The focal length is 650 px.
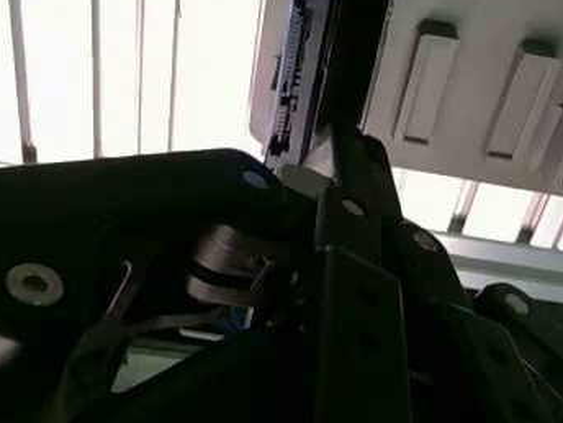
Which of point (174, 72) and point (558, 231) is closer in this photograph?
point (174, 72)

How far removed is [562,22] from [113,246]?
10.24 inches

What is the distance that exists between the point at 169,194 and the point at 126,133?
0.257 meters

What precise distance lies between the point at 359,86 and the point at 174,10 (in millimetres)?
179

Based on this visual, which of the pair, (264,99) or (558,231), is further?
(558,231)

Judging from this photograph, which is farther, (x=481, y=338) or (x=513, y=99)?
(x=513, y=99)

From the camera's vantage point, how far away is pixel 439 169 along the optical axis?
331mm

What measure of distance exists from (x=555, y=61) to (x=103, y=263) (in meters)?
0.257

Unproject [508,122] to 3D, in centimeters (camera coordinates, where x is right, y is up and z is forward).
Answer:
(10.9, 4.3, 30.7)

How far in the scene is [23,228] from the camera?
0.081 meters

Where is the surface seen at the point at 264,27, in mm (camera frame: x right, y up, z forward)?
(-8, 86, 302)

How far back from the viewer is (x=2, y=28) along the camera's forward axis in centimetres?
32.0

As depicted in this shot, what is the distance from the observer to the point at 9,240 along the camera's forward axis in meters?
0.079

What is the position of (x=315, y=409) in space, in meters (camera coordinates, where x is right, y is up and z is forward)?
(0.004, -0.021, 0.070)

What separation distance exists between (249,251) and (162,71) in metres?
0.234

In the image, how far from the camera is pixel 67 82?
1.093ft

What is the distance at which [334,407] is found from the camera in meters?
0.072

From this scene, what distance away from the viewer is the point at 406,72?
303 millimetres

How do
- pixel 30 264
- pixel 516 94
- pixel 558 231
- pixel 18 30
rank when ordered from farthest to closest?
pixel 558 231 > pixel 18 30 > pixel 516 94 > pixel 30 264

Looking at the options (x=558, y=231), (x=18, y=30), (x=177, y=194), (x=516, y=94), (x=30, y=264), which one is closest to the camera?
(x=30, y=264)

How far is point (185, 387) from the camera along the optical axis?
7.6 centimetres

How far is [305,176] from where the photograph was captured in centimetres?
13.7

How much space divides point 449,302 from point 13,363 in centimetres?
7.1
